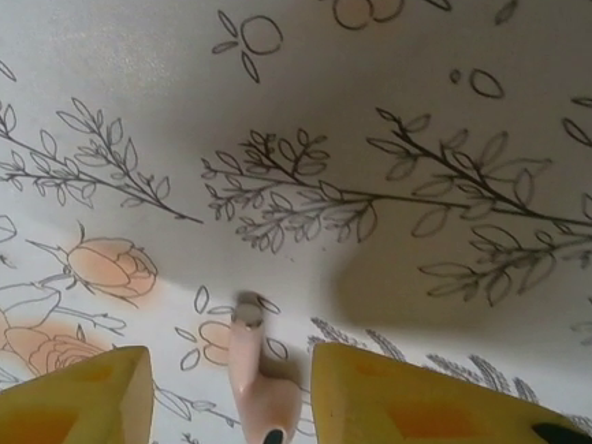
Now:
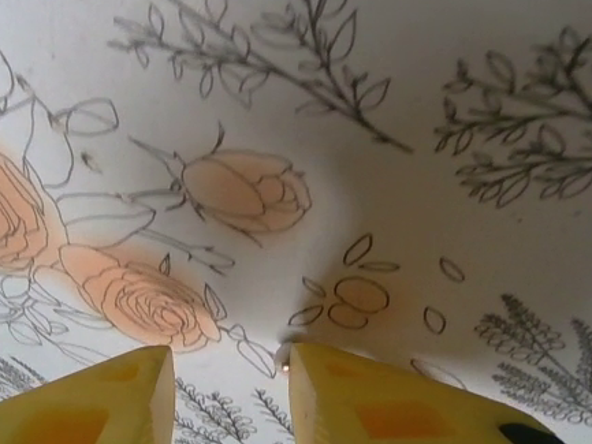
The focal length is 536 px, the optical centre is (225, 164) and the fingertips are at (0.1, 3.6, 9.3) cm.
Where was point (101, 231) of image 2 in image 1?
[29, 313]
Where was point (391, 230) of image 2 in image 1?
[216, 281]
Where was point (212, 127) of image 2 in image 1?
[75, 224]
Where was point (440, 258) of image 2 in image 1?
[257, 297]
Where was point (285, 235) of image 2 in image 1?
[149, 296]
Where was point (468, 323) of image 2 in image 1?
[300, 346]
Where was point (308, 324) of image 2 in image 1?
[195, 366]
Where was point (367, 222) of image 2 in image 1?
[198, 277]
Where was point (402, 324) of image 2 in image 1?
[257, 355]
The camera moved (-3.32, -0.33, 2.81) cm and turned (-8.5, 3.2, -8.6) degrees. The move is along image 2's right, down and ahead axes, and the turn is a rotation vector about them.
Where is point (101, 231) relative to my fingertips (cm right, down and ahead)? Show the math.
In image 1: (29, 313)
Lens distortion: small
With the camera's turn undone = (29, 313) rotated by (8.5, -3.2, 8.6) degrees = (-14, 200)
Parallax in x = -14 − 101 = -115 px
Pixels from centre = -14 − 225 = -239 px
Depth = (focal length × move right − pixels from centre × move ahead) ÷ parallax = (536 × (-3.32) − (-239) × 2.81) ÷ (-115) = (-1779.52 − (-671.59)) ÷ (-115) = -1107.93 ÷ (-115) = 9.6 cm
Right of the camera = (x − centre x) × depth ÷ focal length = (101 − 225) × 9.6 ÷ 536 = -2.2 cm
Down from the camera = (y − centre y) × depth ÷ focal length = (231 − 164) × 9.6 ÷ 536 = 1.2 cm
Offset = (right, down, depth) − fingertips = (-2.2, 1.2, 9.6) − (0.1, 3.6, 9.3) = (-2.3, -2.4, 0.3) cm
Is that point where the fingertips would close? no
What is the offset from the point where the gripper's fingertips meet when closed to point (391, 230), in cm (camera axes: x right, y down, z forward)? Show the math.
In image 1: (216, 281)
Lens distortion: small
With the camera's turn undone = (216, 281) rotated by (8.5, -3.2, 8.6) degrees = (175, 195)
Parallax in x = 175 − 391 = -216 px
Pixels from centre = 175 − 225 = -50 px
Depth = (focal length × move right − pixels from centre × move ahead) ÷ parallax = (536 × (-3.32) − (-50) × 2.81) ÷ (-216) = (-1779.52 − (-140.5)) ÷ (-216) = -1639.02 ÷ (-216) = 7.6 cm
Right of the camera = (x − centre x) × depth ÷ focal length = (391 − 225) × 7.6 ÷ 536 = 2.4 cm
Down from the camera = (y − centre y) × depth ÷ focal length = (230 − 164) × 7.6 ÷ 536 = 0.9 cm
Offset = (right, down, depth) − fingertips = (2.4, 0.9, 7.6) − (0.1, 3.6, 9.3) = (2.3, -2.7, -1.7) cm
Is that point where the fingertips would close? no
